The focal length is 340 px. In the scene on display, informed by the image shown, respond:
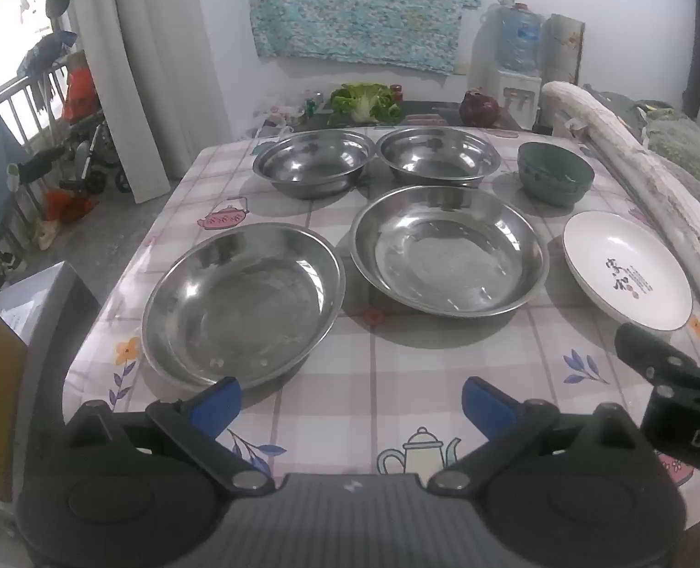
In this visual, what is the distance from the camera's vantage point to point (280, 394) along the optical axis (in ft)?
0.836

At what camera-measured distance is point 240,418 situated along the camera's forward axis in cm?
24.2

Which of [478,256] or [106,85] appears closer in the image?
[478,256]

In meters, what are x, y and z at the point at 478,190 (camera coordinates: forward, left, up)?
(0.361, -0.146, 0.107)

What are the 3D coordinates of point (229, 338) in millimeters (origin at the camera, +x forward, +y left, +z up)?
(295, 110, -48)

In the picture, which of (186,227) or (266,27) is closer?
(186,227)

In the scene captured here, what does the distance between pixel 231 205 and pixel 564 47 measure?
208.8 cm

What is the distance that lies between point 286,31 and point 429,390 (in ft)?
7.180

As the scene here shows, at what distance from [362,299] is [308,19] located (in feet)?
6.733

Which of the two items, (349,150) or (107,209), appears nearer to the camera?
(349,150)

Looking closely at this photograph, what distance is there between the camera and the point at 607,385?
0.735 ft

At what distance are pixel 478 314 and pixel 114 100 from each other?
168.2 centimetres

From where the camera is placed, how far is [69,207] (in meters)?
1.505

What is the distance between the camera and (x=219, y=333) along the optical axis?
30.0 cm

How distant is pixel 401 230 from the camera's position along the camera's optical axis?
369 millimetres

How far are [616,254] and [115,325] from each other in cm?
58.8

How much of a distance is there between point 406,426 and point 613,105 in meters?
0.978

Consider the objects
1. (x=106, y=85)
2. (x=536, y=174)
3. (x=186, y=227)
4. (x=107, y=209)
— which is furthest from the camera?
(x=107, y=209)

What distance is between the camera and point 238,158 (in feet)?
1.850

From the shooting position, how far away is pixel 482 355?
26.3 cm

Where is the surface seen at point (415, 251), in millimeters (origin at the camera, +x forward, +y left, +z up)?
(351, -67, 34)

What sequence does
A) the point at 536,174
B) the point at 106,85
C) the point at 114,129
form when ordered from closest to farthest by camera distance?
1. the point at 536,174
2. the point at 106,85
3. the point at 114,129

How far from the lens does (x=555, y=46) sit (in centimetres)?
136.8
